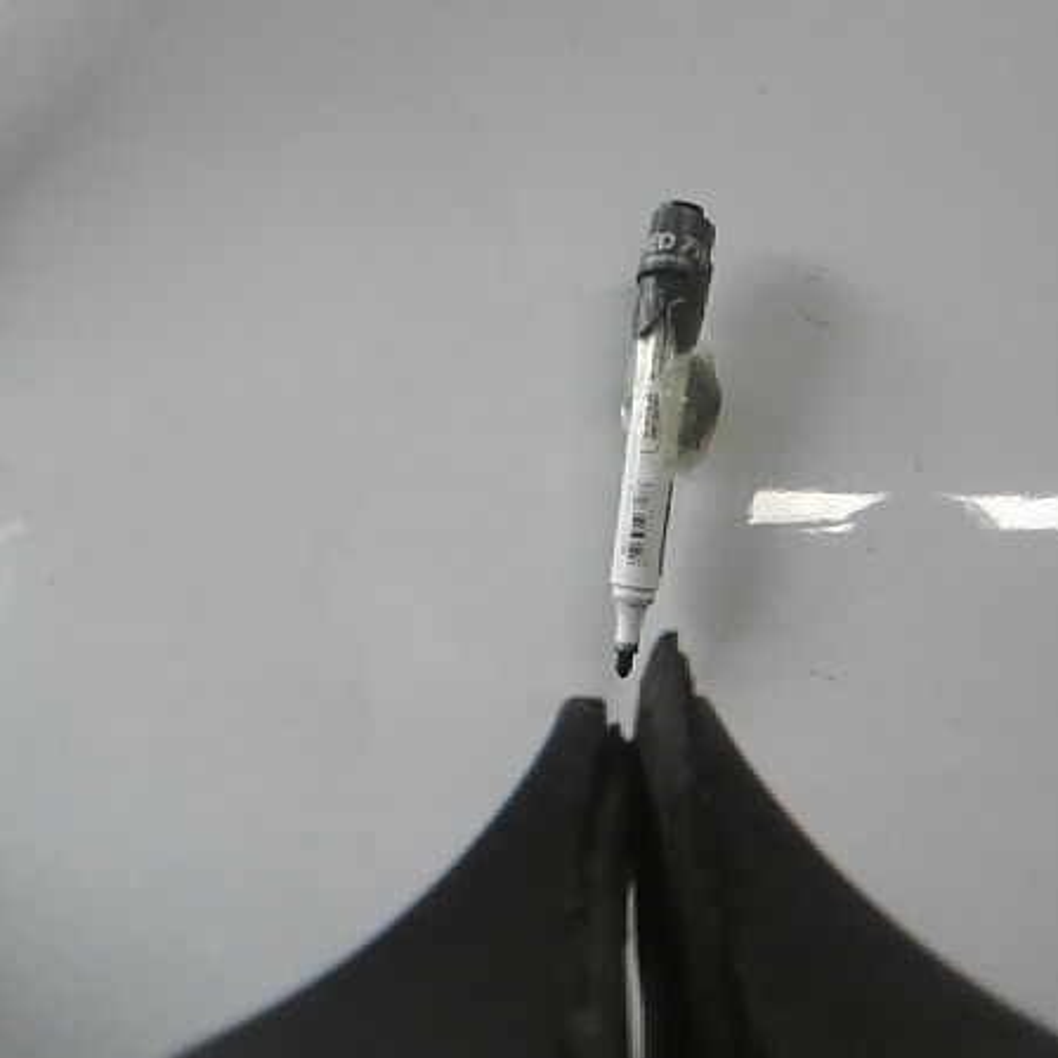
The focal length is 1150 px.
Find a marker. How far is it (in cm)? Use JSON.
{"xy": [674, 272], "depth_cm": 28.5}
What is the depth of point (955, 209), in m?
0.365
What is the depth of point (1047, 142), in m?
0.367
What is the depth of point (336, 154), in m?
0.371
